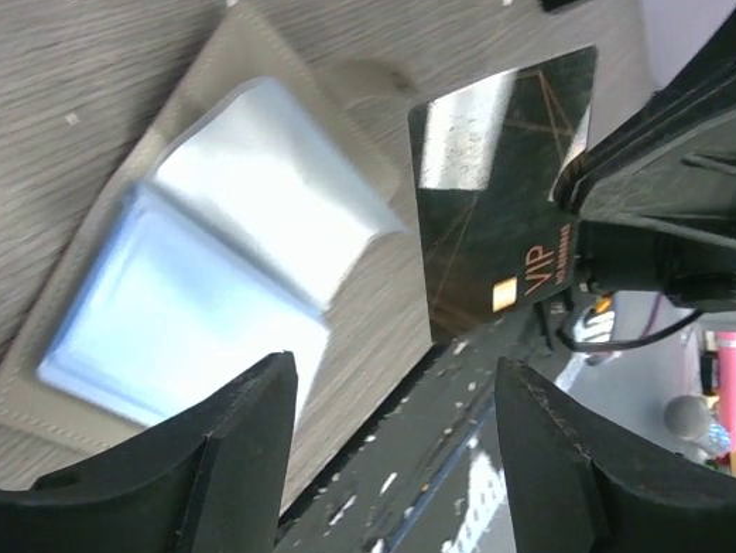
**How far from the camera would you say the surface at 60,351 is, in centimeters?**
17.6

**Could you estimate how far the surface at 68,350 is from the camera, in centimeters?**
17.7

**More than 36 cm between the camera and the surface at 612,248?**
yes

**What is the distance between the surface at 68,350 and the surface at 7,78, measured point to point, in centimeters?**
8.0

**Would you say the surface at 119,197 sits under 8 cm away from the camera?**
no

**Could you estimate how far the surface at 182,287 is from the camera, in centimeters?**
20.4

